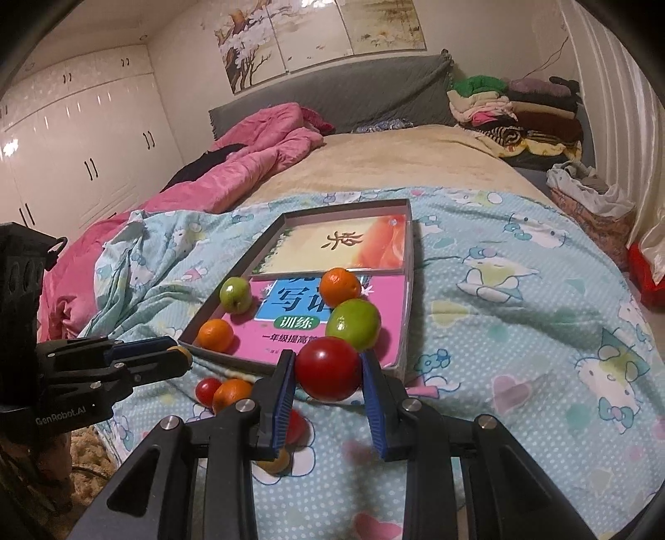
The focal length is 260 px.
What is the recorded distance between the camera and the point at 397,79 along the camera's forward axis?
1.339 m

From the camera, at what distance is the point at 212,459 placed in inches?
2.03

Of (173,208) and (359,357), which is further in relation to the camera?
(173,208)

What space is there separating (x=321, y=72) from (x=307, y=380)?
221.1 centimetres

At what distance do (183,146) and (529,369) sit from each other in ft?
10.320

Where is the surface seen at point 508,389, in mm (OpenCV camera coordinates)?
(121, 66, 132)

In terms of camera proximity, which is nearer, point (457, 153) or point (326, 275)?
point (326, 275)

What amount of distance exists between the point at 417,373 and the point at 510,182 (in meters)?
0.557

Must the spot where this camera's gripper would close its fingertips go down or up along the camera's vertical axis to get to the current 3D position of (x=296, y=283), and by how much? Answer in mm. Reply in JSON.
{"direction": "up", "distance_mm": 46}

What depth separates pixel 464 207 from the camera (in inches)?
13.81

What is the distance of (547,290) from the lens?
169 millimetres

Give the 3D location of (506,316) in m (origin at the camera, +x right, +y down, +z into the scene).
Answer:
(0.161, 0.023, 0.192)

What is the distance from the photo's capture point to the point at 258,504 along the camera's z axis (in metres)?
0.132

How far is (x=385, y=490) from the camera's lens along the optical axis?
0.122m

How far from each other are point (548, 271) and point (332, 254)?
270 mm

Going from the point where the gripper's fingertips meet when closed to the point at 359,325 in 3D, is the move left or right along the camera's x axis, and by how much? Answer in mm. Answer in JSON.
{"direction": "right", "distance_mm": 21}

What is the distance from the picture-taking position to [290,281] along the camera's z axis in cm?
31.6

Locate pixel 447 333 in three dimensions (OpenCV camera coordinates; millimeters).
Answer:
(101, 36, 200)

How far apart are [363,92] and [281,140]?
788mm

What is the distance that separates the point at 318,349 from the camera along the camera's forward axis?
107 millimetres

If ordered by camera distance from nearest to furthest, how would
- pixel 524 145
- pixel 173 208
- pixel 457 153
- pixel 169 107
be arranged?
pixel 173 208
pixel 457 153
pixel 524 145
pixel 169 107

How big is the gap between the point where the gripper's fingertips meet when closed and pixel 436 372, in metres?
0.098

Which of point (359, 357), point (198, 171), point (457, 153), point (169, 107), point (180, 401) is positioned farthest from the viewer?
point (169, 107)

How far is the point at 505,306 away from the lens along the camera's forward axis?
18.7 cm

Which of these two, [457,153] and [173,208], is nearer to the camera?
[173,208]

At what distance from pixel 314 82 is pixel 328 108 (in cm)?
27.0

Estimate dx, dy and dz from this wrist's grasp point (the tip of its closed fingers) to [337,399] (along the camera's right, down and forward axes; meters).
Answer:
(0.002, 0.012, -0.022)
